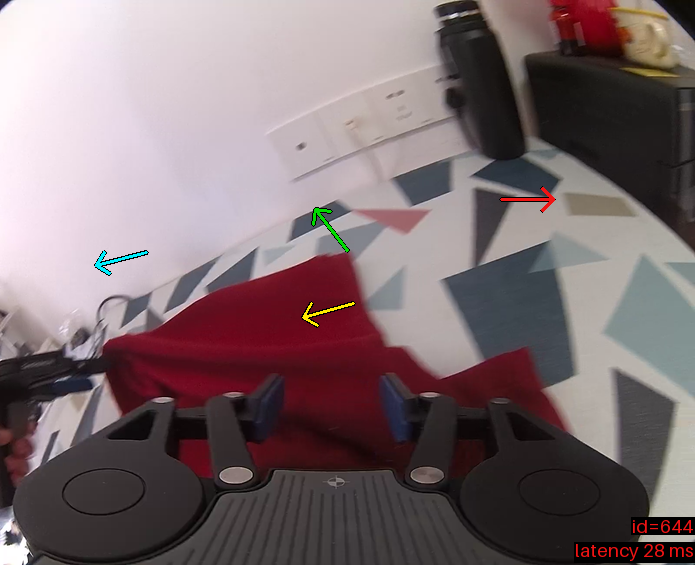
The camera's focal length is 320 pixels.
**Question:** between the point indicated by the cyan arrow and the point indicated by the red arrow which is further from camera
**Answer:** point indicated by the cyan arrow

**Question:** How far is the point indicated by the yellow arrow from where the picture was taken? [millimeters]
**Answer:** 271

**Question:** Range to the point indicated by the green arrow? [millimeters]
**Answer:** 543

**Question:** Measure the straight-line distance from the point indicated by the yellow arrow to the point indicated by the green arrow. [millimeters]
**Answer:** 322

